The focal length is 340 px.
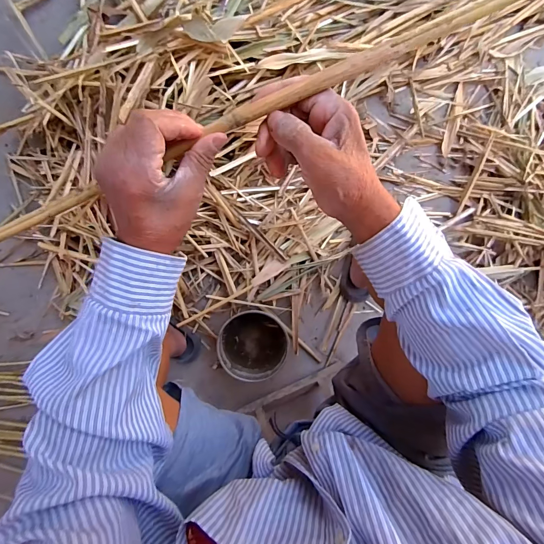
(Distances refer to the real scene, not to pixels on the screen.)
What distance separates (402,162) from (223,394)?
28.70 inches

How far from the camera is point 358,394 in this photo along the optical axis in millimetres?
490

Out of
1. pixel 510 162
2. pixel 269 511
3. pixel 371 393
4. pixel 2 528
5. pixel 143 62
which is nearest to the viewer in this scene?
pixel 2 528

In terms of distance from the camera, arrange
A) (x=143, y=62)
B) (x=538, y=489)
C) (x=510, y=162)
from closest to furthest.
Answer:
(x=538, y=489), (x=143, y=62), (x=510, y=162)

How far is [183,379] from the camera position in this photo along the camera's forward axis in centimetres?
83.9

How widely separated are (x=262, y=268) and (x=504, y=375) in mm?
552

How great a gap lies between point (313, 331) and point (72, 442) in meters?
0.63

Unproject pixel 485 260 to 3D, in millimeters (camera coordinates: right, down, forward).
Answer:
(521, -29, 839)

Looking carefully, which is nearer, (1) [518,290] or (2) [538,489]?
(2) [538,489]

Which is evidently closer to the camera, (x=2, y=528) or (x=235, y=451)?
(x=2, y=528)

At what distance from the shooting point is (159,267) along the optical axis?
300 millimetres

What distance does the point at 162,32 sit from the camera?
0.58 meters

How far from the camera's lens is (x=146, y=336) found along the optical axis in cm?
30.4

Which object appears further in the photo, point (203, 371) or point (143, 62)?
point (203, 371)

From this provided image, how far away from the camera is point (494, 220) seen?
80.8 centimetres

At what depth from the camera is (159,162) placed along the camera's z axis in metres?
0.26

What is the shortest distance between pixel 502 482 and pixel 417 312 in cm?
14.3

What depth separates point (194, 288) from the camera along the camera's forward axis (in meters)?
0.83

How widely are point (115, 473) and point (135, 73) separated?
618mm

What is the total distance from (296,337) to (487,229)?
1.738 feet

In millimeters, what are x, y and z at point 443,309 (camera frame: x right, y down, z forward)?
(153, 34, 305)

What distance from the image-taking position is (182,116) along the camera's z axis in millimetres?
270

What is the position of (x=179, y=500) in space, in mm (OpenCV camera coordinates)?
(-110, 271, 406)
